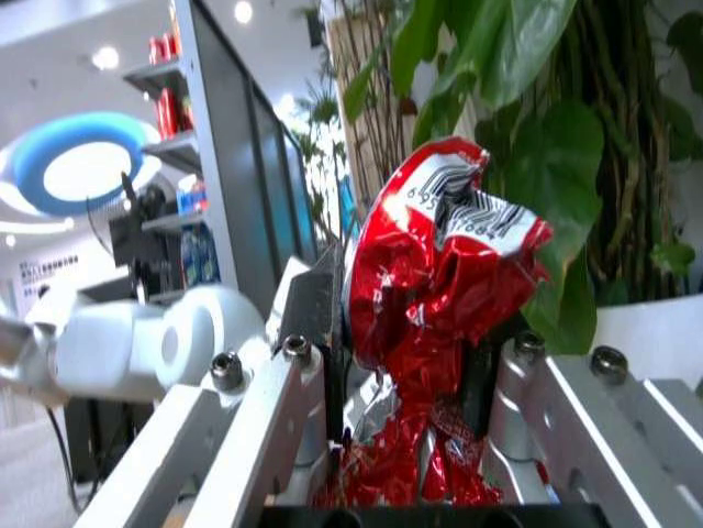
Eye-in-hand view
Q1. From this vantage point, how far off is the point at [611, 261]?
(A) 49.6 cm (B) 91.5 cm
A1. A

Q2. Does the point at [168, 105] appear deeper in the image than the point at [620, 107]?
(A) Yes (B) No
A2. A

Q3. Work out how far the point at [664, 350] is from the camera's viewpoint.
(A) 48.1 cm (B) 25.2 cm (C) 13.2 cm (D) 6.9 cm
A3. A

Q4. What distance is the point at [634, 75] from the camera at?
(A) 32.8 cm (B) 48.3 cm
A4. B

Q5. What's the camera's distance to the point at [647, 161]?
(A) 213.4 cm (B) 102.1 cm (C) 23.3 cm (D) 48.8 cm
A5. D

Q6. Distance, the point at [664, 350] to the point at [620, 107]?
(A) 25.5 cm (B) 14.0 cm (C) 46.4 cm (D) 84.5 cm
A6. A

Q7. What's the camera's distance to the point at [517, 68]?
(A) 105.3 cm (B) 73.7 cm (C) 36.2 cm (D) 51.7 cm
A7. C

